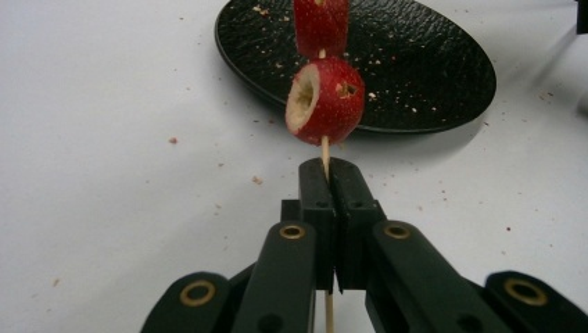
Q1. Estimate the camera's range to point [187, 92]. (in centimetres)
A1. Its depth is about 19.8cm.

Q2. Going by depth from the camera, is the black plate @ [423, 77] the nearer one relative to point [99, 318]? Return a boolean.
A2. False

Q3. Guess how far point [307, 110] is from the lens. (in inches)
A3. 3.6in from the camera.

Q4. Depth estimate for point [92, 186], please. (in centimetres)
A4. I'd estimate 14.6cm.

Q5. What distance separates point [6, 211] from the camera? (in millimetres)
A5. 133mm from the camera.

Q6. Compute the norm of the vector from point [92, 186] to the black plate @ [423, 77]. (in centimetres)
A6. Around 22.6cm, point to point.

